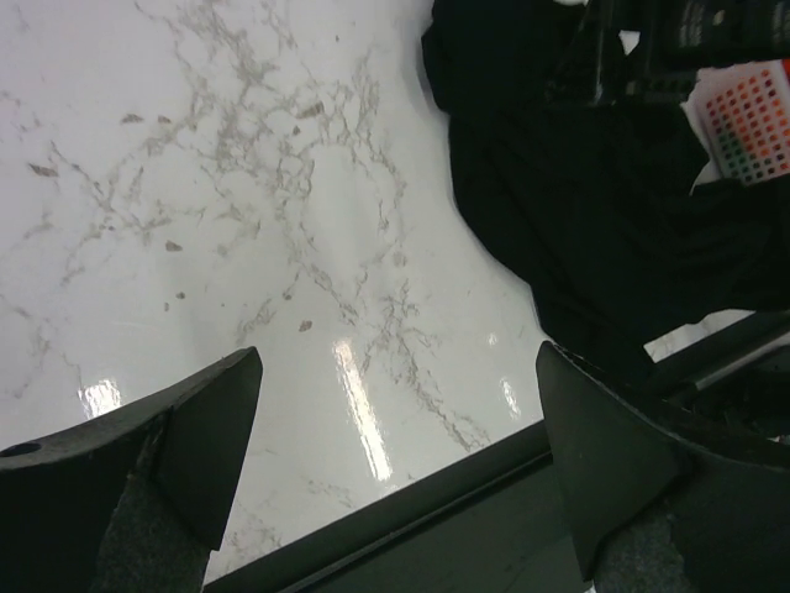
Relative to the gripper, the black cloth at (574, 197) is on the right.
In the gripper's forward direction, the gap from the tips to the black cloth measures 10.7 inches.
